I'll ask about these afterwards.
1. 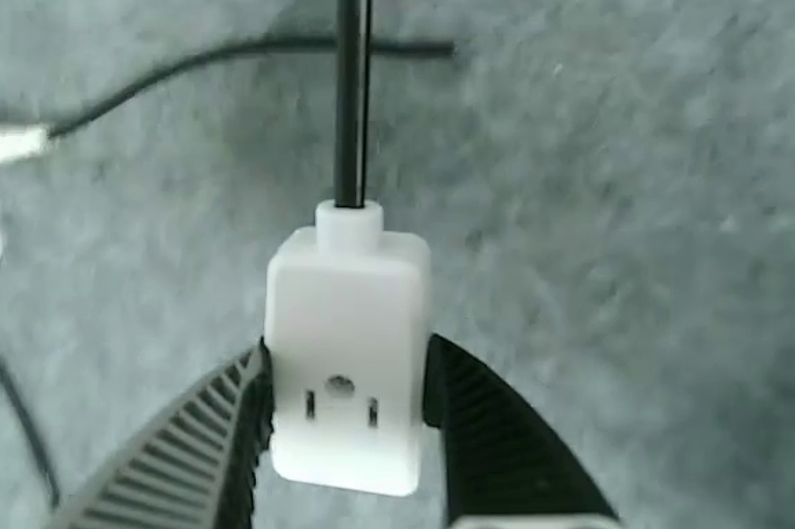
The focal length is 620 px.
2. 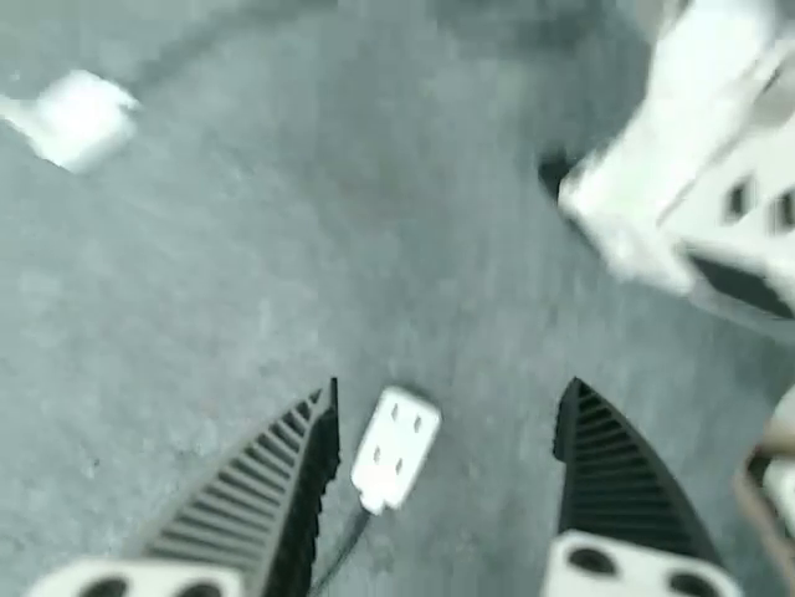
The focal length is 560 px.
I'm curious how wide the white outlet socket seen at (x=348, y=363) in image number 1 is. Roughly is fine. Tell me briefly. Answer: The white outlet socket seen at (x=348, y=363) in image number 1 is roughly 0.03 metres across.
